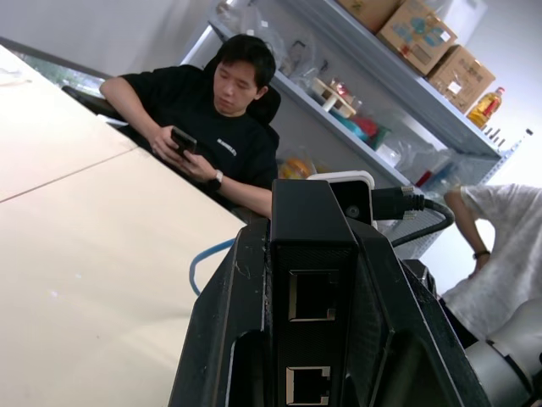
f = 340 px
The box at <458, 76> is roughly 244 mm across.
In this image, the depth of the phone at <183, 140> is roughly 865 mm.
